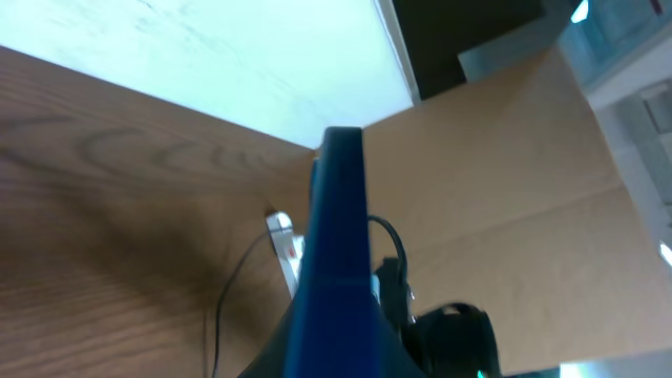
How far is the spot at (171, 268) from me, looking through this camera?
~0.442 meters.
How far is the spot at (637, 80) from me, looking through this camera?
~2.378 meters.
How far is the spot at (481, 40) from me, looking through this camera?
~1.027 meters.
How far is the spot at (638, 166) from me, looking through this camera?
~2.875 meters.
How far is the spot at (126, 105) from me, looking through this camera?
~0.469 meters.
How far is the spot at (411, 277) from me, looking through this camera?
~1.027 meters.
